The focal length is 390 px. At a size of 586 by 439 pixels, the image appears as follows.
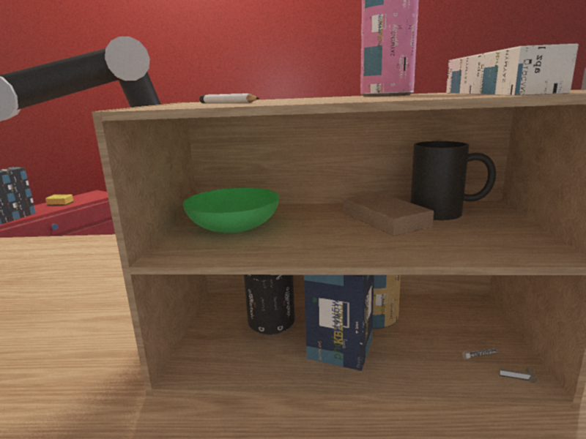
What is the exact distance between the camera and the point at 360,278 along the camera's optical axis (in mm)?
439

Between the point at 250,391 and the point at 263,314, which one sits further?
the point at 263,314

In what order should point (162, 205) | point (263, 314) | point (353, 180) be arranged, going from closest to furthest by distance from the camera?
point (162, 205), point (263, 314), point (353, 180)

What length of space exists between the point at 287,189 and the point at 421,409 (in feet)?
1.127

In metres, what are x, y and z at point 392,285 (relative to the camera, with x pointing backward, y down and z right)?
(-0.538, 0.090, 0.136)

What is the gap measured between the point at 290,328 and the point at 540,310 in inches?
12.63

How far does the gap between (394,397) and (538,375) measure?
0.175 m

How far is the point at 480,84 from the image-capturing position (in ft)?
1.348

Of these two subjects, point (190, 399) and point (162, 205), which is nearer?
point (190, 399)

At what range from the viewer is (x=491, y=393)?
1.429ft

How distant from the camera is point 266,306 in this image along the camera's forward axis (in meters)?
0.535

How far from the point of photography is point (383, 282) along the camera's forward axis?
53.0 cm

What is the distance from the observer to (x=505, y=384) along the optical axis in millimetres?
447

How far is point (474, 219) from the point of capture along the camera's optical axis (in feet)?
1.689

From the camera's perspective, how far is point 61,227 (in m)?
1.771

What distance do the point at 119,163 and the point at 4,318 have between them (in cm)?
44.0

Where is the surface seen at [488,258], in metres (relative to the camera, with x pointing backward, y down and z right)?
(-0.399, 0.040, 0.197)

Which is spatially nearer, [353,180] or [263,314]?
[263,314]

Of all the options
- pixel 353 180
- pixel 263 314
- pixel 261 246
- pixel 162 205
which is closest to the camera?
pixel 261 246

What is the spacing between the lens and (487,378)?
18.01 inches

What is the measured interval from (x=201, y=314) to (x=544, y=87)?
0.520 m

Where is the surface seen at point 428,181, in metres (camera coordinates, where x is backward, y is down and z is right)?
(-0.506, -0.049, 0.174)

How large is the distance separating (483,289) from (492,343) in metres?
0.135
